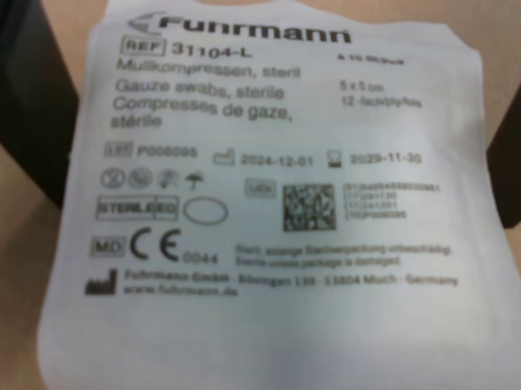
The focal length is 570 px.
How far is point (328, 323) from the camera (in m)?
0.081
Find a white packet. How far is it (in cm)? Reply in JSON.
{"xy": [285, 261], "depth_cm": 8.5}
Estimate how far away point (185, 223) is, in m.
0.086
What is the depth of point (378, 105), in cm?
9.9
